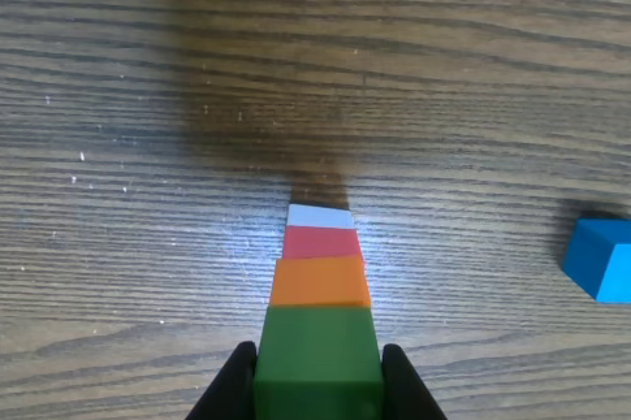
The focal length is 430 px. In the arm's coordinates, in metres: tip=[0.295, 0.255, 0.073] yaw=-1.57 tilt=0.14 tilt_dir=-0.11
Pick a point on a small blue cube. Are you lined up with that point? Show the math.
Small blue cube: at (619, 260)
Where the gripper would land: (314, 369)
Gap right in the image: about 0.116 m
Gap up in the image: about 0.002 m
Image right, in the arm's axes = (cos(yaw), sin(yaw)) = (cos(-1.57), sin(-1.57)) = (0.001, -1.000)
Image up, in the arm's axes = (-sin(yaw), cos(yaw)) = (1.000, 0.001)
Move = gap right * image right + gap up * image up = 0.116 * (0.001, -1.000) + 0.002 * (1.000, 0.001) = (0.002, -0.116) m
Goal = tip + move = (0.295, 0.255) + (0.002, -0.116) = (0.297, 0.139) m
Distance to move = sqrt(0.002^2 + (-0.116)^2) = 0.116 m
Lined up (within 0.02 m)? 0.116 >= 0.02, so no
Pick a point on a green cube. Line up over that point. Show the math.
Green cube: at (319, 388)
Where the gripper would land: (314, 369)
Gap right in the image: about 0.001 m
Gap up in the image: about 0.008 m (measured parallel to the ground, though from here the point appears below the landing spot)
Image right, in the arm's axes = (cos(yaw), sin(yaw)) = (cos(-1.57), sin(-1.57)) = (0.001, -1.000)
Image up, in the arm's axes = (-sin(yaw), cos(yaw)) = (1.000, 0.001)
Move = gap right * image right + gap up * image up = 0.001 * (0.001, -1.000) + 0.008 * (1.000, 0.001) = (0.008, -0.001) m
Goal = tip + move = (0.295, 0.255) + (0.008, -0.001) = (0.303, 0.254) m
Distance to move = sqrt(0.008^2 + (-0.001)^2) = 0.008 m
Already lined up (within 0.02 m)? 0.008 < 0.02, so yes
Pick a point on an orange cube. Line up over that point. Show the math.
Orange cube: at (316, 281)
Where the gripper would land: (314, 369)
Gap right in the image: about 0.000 m
Gap up in the image: about 0.013 m
Image right, in the arm's axes = (cos(yaw), sin(yaw)) = (cos(-1.57), sin(-1.57)) = (0.001, -1.000)
Image up, in the arm's axes = (-sin(yaw), cos(yaw)) = (1.000, 0.001)
Move = gap right * image right + gap up * image up = 0.000 * (0.001, -1.000) + 0.013 * (1.000, 0.001) = (0.013, 0.000) m
Goal = tip + move = (0.295, 0.255) + (0.013, 0.000) = (0.308, 0.255) m
Distance to move = sqrt(0.013^2 + 0.000^2) = 0.013 m
Already lined up (within 0.02 m)? 0.013 < 0.02, so yes
